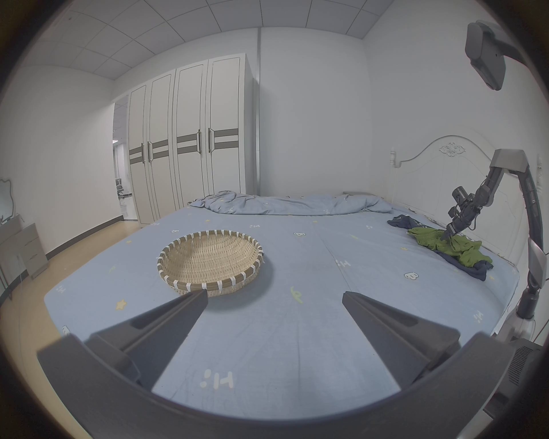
**Question:** Depth estimate for the surface at (318, 197), please.
A. 62.9 cm B. 350.5 cm C. 111.5 cm D. 197.7 cm
**Answer:** C.

**Question:** Need to know the nearer one: the surface at (340, 201) or the surface at (383, 236).
A. the surface at (340, 201) B. the surface at (383, 236)
**Answer:** B.

**Question:** Can you measure the surface at (212, 179) to the surface at (318, 197)?
A. 62.5 cm B. 102.5 cm C. 38.1 cm
**Answer:** B.

**Question:** Estimate depth: the surface at (212, 179).
A. 74.4 cm B. 39.8 cm C. 139.2 cm
**Answer:** C.

**Question:** Report the point-to-point distance between the surface at (340, 201) and the surface at (383, 236).
A. 45.5 cm B. 22.5 cm
**Answer:** A.

**Question:** depth of the surface at (298, 345)
A. 20.7 cm B. 30.1 cm
**Answer:** A.

